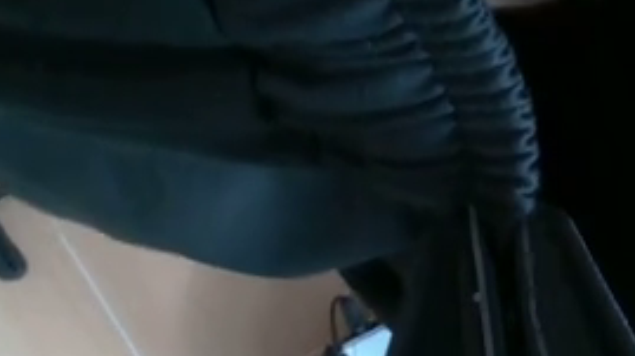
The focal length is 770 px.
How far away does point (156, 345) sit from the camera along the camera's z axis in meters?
1.29

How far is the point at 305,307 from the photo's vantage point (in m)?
1.29

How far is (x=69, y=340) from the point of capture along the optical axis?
129.9cm

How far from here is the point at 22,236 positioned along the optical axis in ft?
4.35

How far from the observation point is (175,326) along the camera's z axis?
129.7cm
